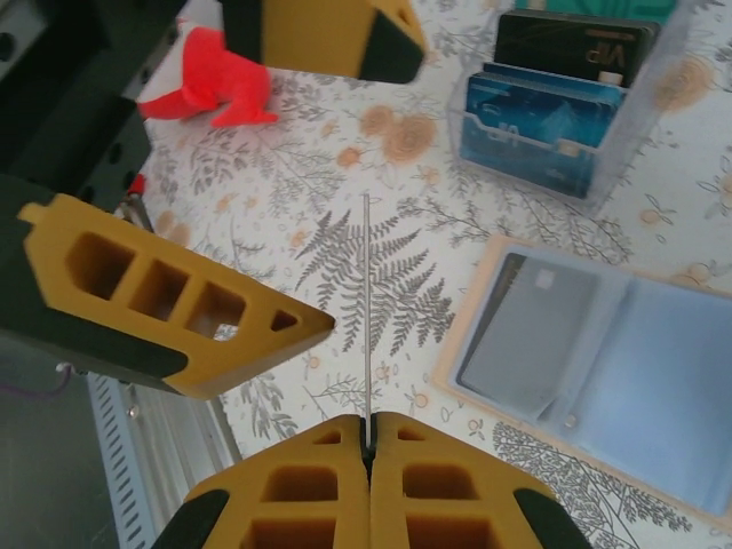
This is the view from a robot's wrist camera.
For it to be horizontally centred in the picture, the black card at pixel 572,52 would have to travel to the left.
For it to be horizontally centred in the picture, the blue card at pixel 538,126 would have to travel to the left.
